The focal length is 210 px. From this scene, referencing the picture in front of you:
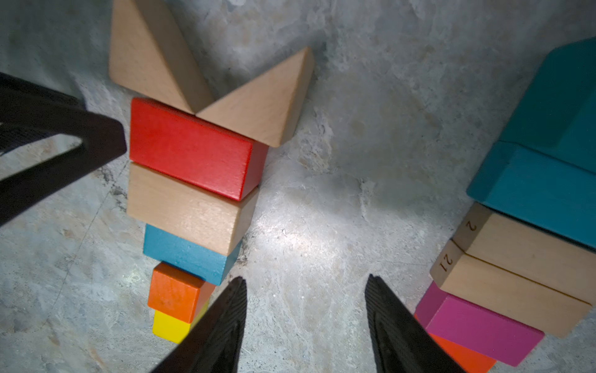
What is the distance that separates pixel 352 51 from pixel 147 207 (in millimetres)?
130

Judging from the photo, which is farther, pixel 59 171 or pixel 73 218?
pixel 73 218

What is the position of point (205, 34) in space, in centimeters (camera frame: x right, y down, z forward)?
(-5.2, -7.3, 11.0)

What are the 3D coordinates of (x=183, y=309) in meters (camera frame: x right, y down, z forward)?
(-0.072, 0.070, 0.126)

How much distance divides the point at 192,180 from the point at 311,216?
70 millimetres

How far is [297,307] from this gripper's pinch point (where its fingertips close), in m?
0.06

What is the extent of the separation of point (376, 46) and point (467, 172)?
0.267 ft

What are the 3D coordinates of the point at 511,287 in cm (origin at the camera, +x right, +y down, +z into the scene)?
(11.5, 5.3, 11.5)

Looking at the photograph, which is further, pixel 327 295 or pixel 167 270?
pixel 327 295

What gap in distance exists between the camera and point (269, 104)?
92 mm

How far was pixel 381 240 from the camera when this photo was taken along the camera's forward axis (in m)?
0.13

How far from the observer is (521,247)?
0.360 feet

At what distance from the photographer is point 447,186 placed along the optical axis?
120mm

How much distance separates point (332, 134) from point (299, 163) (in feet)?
0.08

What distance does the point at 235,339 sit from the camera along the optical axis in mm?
86

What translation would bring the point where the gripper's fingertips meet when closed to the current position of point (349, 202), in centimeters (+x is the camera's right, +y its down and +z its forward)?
(2.7, -4.0, 3.2)

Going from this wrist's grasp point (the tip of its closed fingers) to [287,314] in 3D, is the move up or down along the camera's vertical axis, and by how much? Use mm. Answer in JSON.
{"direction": "down", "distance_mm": 37}

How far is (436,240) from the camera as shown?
0.421ft

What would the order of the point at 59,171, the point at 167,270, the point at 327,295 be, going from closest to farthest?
1. the point at 59,171
2. the point at 167,270
3. the point at 327,295

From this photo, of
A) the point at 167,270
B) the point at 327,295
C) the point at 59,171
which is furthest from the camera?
the point at 327,295

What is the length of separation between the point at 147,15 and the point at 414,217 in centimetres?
16.3

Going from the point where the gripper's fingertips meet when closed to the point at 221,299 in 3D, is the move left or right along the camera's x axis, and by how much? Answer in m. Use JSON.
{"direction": "left", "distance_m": 0.032}

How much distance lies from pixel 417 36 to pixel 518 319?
0.512ft

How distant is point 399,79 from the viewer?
4.28 inches

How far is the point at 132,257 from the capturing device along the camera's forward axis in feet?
0.50

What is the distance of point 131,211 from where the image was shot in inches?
4.32
